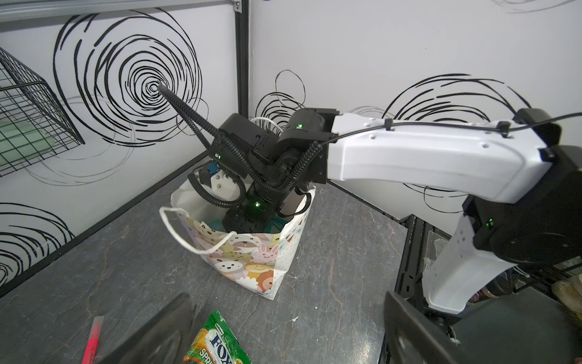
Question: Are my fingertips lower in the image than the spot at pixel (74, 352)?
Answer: no

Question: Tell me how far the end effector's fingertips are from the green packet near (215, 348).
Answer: roughly 0.379 m

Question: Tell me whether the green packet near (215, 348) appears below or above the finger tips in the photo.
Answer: below

